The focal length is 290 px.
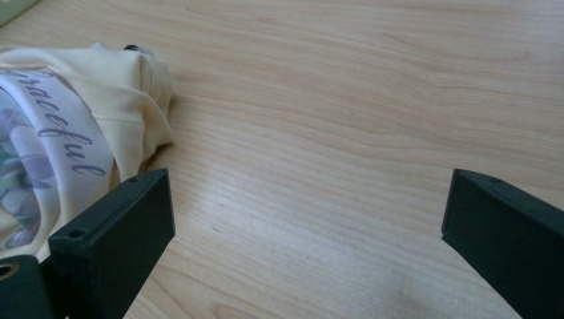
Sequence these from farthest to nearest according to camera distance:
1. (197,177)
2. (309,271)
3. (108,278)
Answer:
1. (197,177)
2. (309,271)
3. (108,278)

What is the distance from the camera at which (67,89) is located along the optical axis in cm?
15.0

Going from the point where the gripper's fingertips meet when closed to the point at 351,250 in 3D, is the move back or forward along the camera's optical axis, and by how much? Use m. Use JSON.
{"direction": "forward", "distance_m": 0.033}

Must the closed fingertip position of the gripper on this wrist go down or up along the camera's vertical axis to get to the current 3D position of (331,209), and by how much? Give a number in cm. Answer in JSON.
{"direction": "down", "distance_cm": 2.1}

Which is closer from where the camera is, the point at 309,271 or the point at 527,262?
the point at 527,262

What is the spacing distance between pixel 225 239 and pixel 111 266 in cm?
10.0

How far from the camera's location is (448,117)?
177 millimetres

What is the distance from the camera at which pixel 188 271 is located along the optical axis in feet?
0.505

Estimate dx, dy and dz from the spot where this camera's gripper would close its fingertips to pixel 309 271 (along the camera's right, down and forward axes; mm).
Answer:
(5, 50, 31)

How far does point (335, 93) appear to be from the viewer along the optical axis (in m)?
0.204

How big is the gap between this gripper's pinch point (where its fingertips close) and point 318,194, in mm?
56

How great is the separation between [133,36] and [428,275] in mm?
327

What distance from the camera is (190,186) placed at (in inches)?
7.19

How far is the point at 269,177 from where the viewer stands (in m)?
0.176

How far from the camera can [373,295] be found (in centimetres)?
13.3

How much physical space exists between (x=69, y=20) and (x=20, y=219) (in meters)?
0.307

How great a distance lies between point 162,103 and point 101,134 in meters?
0.062

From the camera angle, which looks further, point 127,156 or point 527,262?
point 127,156

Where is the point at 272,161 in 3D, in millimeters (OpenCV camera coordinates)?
(-6, 1, 183)

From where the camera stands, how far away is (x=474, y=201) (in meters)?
0.079

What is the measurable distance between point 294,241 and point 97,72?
143 millimetres

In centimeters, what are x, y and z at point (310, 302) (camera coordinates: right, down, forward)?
(1.4, 6.8, 13.6)

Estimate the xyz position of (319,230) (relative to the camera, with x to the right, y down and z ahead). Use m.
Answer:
(0.020, 0.038, 0.154)

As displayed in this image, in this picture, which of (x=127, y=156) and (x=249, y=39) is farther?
(x=249, y=39)

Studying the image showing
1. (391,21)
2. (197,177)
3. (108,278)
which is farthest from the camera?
(391,21)

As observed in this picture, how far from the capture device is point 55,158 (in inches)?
5.22

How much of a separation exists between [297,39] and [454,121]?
140mm
